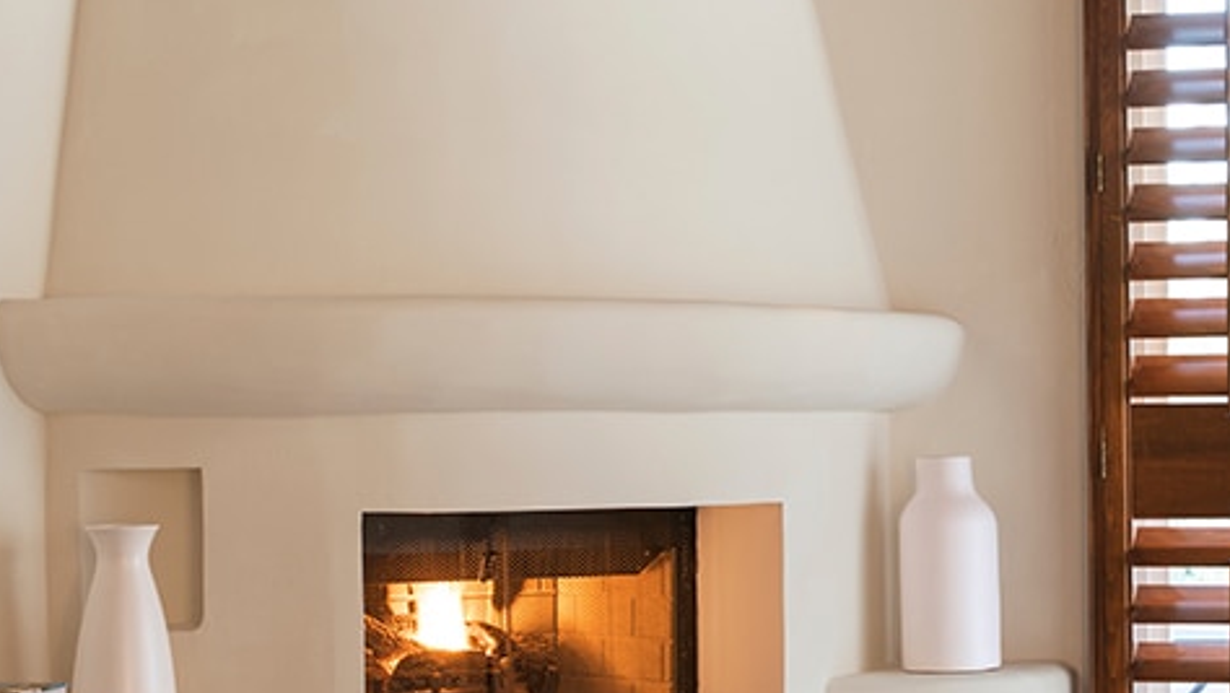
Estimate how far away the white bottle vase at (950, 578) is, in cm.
412.9
